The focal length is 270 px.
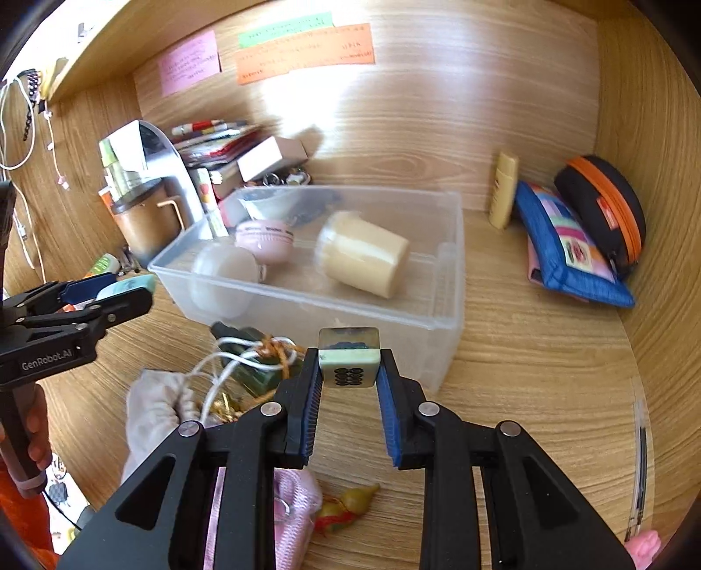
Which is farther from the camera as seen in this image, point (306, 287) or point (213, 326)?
point (306, 287)

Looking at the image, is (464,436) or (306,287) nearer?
(464,436)

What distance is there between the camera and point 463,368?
0.187 meters

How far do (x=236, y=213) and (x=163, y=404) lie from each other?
0.817 ft

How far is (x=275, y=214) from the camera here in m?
0.318

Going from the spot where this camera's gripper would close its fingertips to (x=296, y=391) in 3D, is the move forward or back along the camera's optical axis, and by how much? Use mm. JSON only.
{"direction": "back", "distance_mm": 44}

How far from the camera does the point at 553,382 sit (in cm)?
16.1

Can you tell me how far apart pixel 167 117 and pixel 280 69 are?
0.848 feet

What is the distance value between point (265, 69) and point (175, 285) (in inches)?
12.85

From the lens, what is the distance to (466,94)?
24.9 centimetres

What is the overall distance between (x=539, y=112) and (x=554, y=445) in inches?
14.58

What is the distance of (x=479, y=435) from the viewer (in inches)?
2.58

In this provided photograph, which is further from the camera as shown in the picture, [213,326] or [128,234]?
[128,234]

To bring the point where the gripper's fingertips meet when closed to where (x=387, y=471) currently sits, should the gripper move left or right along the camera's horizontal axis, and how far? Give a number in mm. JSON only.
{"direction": "right", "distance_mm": 25}

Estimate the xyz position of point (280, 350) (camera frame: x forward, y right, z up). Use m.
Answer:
(0.159, -0.040, -0.036)

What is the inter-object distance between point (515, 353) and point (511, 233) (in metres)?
0.196

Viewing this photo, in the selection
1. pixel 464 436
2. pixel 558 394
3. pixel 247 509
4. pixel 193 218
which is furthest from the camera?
pixel 193 218

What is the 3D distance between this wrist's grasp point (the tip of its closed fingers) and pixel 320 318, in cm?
3.8

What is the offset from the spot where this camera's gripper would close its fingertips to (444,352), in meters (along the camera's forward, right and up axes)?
(0.009, 0.053, 0.004)

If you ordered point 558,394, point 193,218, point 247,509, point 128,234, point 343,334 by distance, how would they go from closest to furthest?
point 247,509
point 343,334
point 558,394
point 128,234
point 193,218

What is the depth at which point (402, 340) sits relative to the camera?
14.5cm

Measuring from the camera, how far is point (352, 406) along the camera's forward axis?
0.577ft

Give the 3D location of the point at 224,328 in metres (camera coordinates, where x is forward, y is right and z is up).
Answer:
(0.203, -0.098, -0.029)

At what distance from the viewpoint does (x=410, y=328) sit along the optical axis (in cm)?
13.4

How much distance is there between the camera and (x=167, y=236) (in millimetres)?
321

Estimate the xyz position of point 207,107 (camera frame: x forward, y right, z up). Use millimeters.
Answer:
(334, -235, 312)

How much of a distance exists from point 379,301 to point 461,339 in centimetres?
8.1
